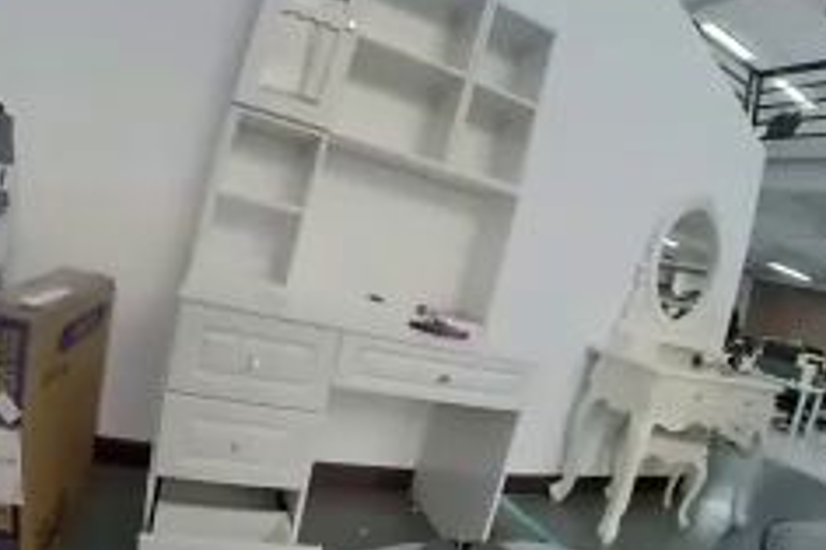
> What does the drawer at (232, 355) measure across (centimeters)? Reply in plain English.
In reality, the drawer at (232, 355) is 20.4 cm wide.
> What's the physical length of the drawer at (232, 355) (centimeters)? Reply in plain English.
From one end to the other, the drawer at (232, 355) is roughly 37.1 cm.
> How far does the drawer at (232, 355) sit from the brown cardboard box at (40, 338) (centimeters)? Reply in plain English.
A straight line from the brown cardboard box at (40, 338) to the drawer at (232, 355) would be 42.0 cm long.
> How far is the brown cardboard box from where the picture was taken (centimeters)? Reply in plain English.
The distance between the lens and the brown cardboard box is 92.5 cm.
